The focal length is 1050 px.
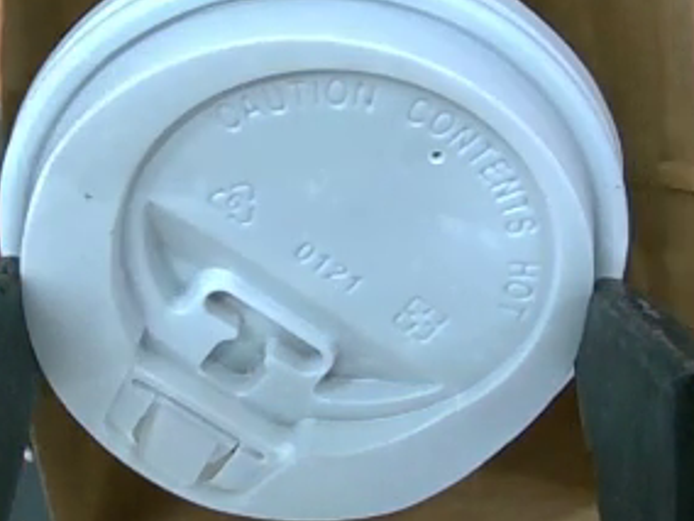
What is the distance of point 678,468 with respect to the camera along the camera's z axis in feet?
0.331

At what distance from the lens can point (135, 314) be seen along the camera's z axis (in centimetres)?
14.4

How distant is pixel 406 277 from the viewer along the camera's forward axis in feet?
0.463

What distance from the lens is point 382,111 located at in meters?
0.128

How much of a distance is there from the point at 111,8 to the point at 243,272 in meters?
0.039

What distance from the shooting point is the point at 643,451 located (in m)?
0.113

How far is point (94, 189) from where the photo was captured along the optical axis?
0.435 feet

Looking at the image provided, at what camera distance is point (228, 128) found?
13.1 centimetres

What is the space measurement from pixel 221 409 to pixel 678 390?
0.071 m

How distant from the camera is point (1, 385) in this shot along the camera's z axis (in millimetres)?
131

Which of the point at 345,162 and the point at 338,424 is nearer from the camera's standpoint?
the point at 345,162

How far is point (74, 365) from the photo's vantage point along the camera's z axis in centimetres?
14.5

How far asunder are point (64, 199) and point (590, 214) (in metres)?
0.067

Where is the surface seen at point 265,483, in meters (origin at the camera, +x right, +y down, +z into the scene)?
(-0.012, 0.032, 0.156)

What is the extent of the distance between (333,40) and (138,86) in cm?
2.5

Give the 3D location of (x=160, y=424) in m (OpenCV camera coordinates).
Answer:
(-0.026, 0.023, 0.151)

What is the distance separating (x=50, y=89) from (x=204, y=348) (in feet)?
0.134

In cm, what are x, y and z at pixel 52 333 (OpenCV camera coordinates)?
(-4.0, 1.0, 14.3)
